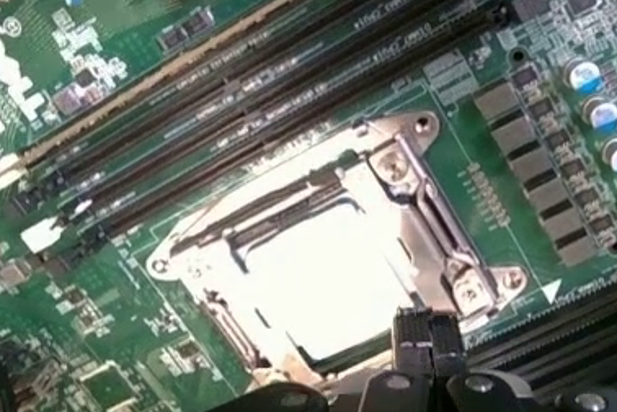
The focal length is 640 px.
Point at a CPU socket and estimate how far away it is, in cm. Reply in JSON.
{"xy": [302, 262], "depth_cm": 18.9}
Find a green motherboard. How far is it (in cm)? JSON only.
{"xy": [8, 62], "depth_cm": 18.4}
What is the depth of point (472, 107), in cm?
18.0
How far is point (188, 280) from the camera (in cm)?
19.6
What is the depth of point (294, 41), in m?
0.174
